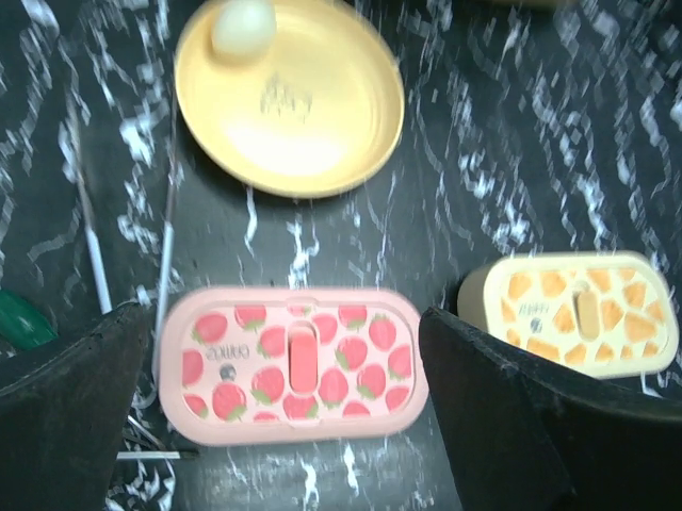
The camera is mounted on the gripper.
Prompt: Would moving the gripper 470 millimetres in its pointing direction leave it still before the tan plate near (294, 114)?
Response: No.

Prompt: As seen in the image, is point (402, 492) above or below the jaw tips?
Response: Below.

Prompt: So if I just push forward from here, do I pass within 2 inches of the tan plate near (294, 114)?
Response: No.

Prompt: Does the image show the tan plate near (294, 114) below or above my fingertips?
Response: Above.

